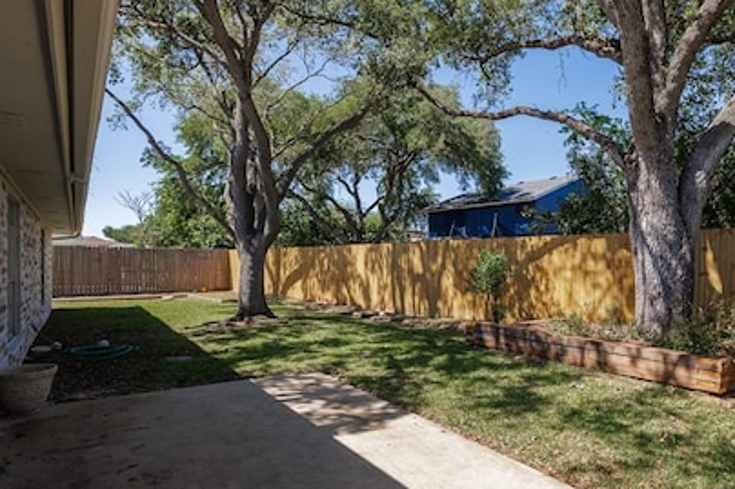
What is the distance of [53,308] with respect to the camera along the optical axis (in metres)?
15.5

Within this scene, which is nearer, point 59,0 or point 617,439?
point 59,0

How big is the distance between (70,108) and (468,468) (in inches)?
138

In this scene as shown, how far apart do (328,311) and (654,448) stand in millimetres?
10552

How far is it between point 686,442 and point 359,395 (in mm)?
2901

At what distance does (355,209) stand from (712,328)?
2038 centimetres

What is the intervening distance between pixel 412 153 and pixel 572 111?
42.7ft

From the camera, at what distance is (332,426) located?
170 inches

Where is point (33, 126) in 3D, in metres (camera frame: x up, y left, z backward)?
(0.88, 2.47, -4.56)

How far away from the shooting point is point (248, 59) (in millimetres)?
10366

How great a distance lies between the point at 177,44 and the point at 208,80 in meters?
2.55

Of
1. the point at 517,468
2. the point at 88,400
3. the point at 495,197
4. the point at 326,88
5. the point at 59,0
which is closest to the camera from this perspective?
the point at 59,0

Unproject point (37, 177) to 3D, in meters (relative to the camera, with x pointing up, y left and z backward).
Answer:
(0.77, 3.77, -7.00)

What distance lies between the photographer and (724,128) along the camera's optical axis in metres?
5.49

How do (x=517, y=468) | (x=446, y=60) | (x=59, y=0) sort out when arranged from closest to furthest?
(x=59, y=0) < (x=517, y=468) < (x=446, y=60)

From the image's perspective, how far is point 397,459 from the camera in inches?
139

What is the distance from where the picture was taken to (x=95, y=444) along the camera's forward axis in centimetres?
408

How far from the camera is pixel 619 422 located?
392 centimetres

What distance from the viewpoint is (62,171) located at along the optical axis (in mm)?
6584

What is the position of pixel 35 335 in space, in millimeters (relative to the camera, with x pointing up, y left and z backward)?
(-1509, 5308, -9681)

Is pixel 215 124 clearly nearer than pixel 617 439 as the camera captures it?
No

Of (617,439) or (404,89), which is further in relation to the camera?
(404,89)

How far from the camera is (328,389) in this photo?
217 inches
